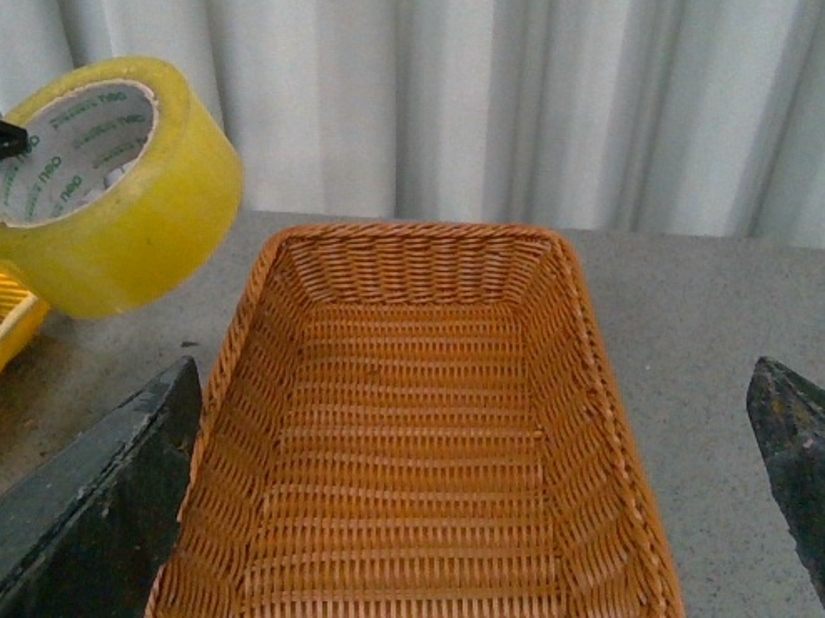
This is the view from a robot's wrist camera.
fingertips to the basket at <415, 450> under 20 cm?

Nope

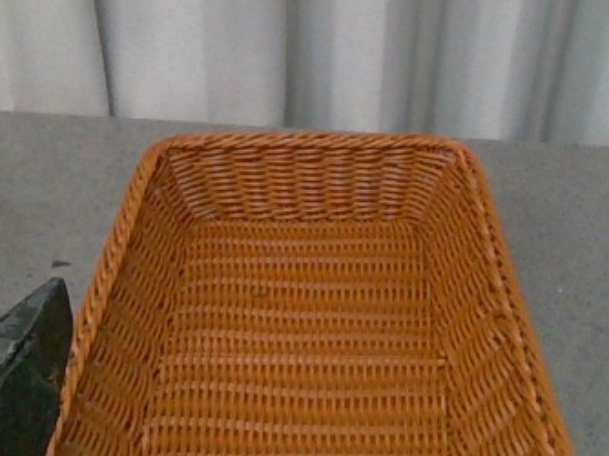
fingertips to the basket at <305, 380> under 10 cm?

Nope

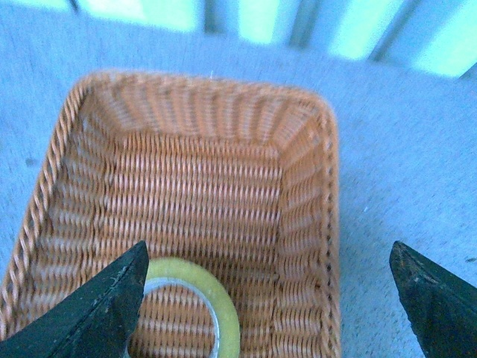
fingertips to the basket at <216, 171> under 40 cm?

Yep

